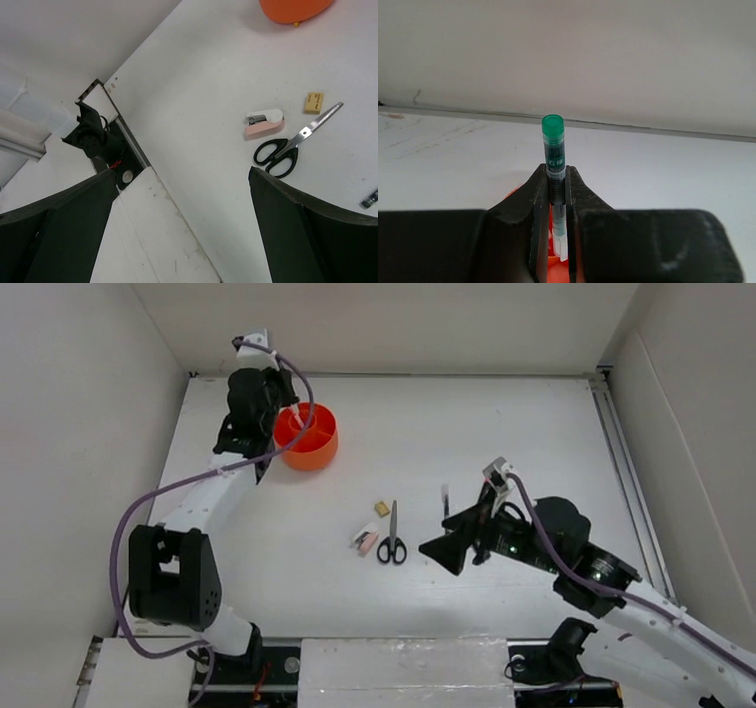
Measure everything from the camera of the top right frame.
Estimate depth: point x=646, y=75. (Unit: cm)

43.1 centimetres

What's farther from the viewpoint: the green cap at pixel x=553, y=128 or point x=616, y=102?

Point x=616, y=102

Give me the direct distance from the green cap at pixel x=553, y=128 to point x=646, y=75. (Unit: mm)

390 millimetres

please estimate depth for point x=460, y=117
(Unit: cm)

47.3 centimetres

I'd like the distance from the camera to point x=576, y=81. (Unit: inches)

17.3 inches

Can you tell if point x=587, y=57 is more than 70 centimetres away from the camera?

No

